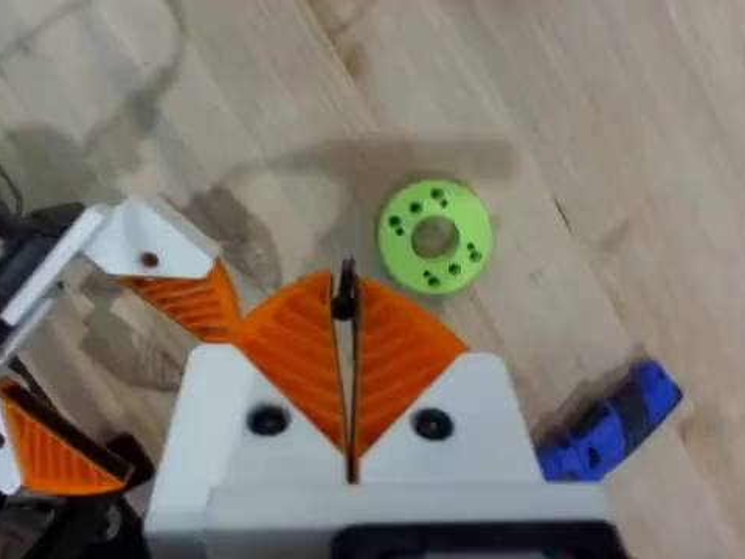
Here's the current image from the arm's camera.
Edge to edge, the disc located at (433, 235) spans 8.8 cm.
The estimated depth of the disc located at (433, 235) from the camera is 45.7 cm.
